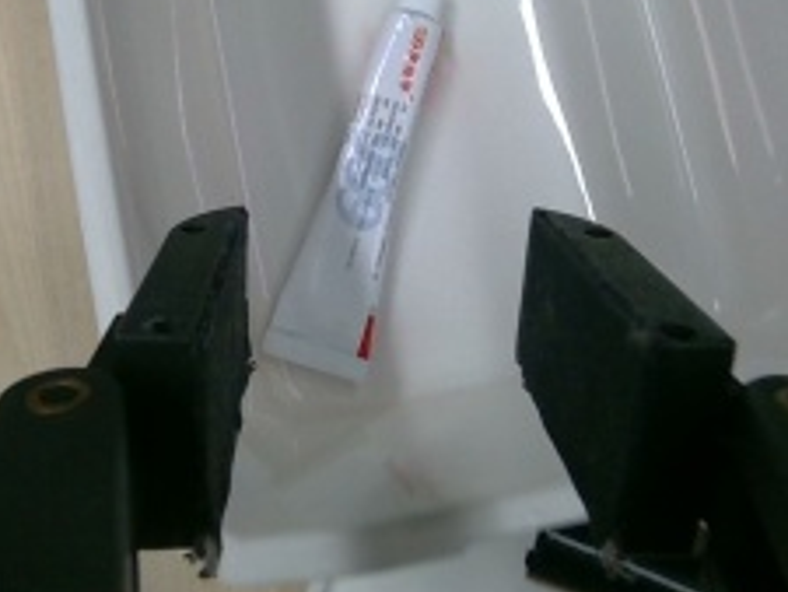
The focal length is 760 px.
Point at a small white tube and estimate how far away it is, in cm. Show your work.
Location: (320, 338)
Edge pixels: (311, 366), (440, 3)
Span in the image = √((440 - 311)² + (366 - 3)²) = 385 px
Real span ≈ 13.2 cm
Distance = focal length · real span / span in the image = 760 · 13.2 / 385 = 26.1 cm
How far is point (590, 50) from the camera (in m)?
0.264
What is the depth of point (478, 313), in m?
0.253
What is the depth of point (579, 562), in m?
0.218
